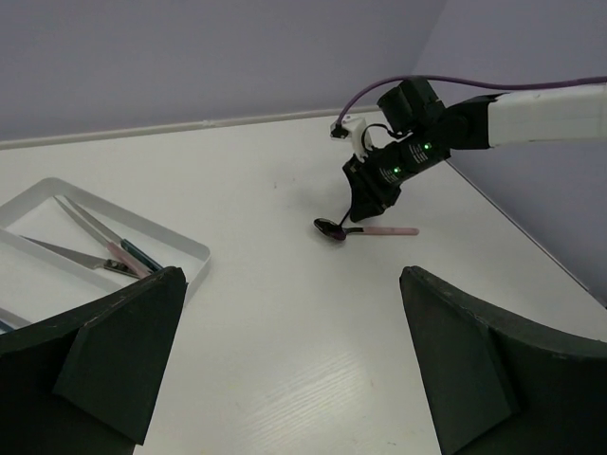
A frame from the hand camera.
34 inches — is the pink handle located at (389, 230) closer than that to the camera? yes
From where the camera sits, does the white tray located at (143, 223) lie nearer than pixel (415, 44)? yes
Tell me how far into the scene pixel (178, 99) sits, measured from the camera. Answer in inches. 28.0
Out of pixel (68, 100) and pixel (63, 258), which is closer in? pixel (63, 258)
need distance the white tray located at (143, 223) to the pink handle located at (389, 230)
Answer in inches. 15.9
